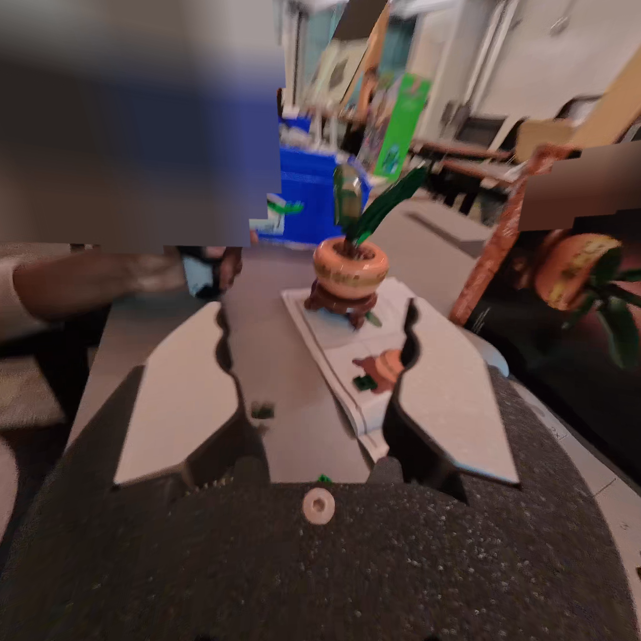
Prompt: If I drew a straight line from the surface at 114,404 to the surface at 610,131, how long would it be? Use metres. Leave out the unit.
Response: 0.467

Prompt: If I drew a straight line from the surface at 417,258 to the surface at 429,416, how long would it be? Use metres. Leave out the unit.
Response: 0.449

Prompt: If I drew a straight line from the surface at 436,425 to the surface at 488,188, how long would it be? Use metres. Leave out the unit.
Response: 2.326

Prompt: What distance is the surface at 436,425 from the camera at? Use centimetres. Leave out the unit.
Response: 6.8

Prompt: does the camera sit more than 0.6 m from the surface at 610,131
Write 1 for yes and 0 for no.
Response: 0

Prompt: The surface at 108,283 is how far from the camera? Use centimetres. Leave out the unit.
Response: 26.2

